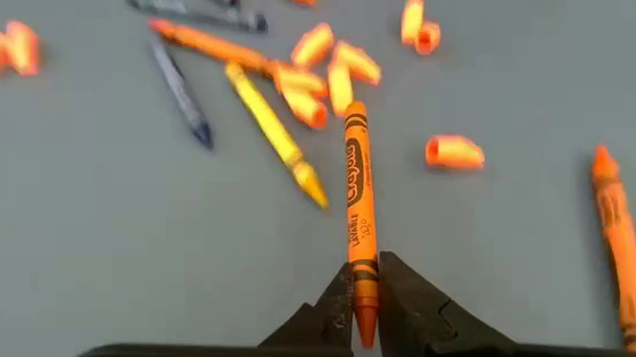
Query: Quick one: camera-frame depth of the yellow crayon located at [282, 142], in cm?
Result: 15.9 cm
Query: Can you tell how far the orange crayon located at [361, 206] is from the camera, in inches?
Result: 4.3 in
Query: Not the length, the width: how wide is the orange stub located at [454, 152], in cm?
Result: 1.4 cm
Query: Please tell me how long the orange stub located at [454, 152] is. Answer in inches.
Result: 1.0 in
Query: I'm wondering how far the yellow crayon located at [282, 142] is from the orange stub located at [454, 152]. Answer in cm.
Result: 7.3 cm
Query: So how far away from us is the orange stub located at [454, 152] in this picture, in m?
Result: 0.154 m
